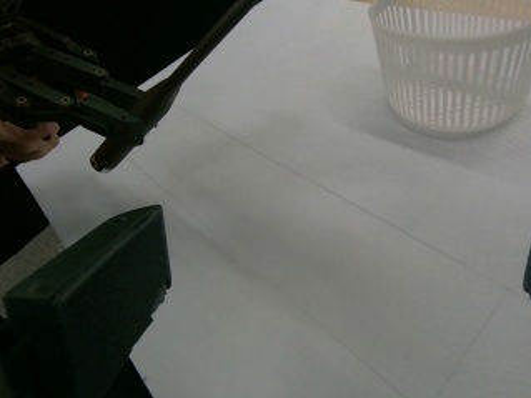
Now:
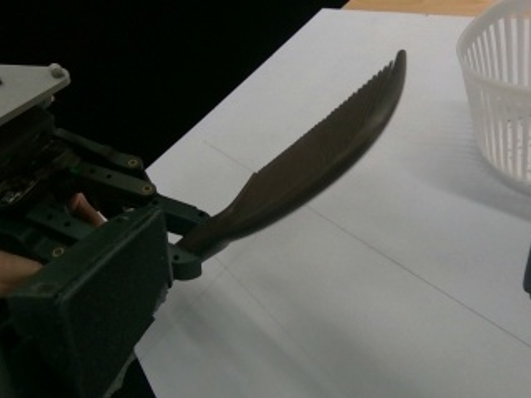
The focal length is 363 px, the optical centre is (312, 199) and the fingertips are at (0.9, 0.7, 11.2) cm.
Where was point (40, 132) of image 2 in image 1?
[10, 4]
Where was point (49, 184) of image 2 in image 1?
[12, 54]
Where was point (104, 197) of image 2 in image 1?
[59, 80]
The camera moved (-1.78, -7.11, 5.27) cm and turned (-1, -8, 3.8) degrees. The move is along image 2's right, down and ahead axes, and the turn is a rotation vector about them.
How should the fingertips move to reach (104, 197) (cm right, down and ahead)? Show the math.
Match in image 1: (59, 80)
Lens distortion: small
With the camera's turn undone = (59, 80) rotated by (1, 8, -3.8) degrees = (120, 97)
Shift in y = 97 - 197 = -100 px
Pixels from centre = 97 - 199 = -102 px
Depth = (focal length × move down - pixels from centre × move ahead) / shift = (363 × (-7.11) - (-102) × 5.27) / (-100) = (-2580.93 - (-537.54)) / (-100) = -2043.39 / (-100) = 20.4 cm
Right of the camera = (x - centre x) × depth / focal length = (104 - 312) × 20.4 / 363 = -11.7 cm
Down from the camera = (y - centre y) × depth / focal length = (197 - 199) × 20.4 / 363 = -0.1 cm
From the fingertips = (right, down, depth) - fingertips = (-11.7, -0.1, 20.4) - (0.9, 0.7, 11.2) = (-12.6, -0.8, 9.2) cm
Would the fingertips close on that exact spot? no
